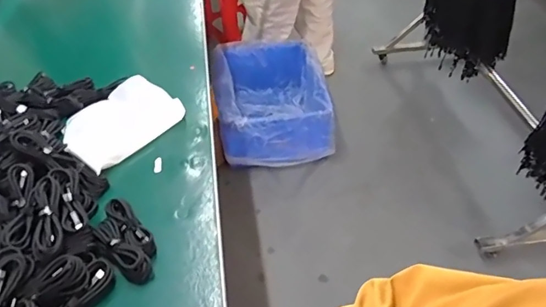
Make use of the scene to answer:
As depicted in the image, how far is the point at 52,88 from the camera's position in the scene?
2.513 feet

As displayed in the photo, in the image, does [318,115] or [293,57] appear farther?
[293,57]

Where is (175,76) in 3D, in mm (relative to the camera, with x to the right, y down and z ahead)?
(-406, -319, 1774)

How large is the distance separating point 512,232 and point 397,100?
860 mm

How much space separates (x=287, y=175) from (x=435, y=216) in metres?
0.547

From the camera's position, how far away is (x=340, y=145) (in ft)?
5.626

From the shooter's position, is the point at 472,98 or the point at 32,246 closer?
the point at 32,246

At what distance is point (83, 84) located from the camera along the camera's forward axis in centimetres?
77.4

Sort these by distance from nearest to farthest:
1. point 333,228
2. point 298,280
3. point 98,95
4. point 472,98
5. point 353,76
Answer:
point 98,95, point 298,280, point 333,228, point 472,98, point 353,76

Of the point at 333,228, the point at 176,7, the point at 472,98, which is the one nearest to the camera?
the point at 333,228

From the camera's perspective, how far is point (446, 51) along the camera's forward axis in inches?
71.25

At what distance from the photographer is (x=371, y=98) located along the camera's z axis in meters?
2.037

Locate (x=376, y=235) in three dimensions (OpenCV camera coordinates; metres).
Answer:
(0.355, 0.280, 1.464)

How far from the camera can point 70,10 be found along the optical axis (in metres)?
1.398

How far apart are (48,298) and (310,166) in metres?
1.266

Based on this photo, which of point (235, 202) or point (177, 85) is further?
point (177, 85)

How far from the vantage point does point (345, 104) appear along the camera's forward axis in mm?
1977

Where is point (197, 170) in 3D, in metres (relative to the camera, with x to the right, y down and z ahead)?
(-0.115, 0.026, 0.646)

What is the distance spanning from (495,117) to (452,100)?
7.24 inches

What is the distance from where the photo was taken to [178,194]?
61.8 centimetres

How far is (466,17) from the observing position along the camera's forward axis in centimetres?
160.8

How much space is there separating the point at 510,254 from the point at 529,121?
0.449 metres

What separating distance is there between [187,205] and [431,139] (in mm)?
1357
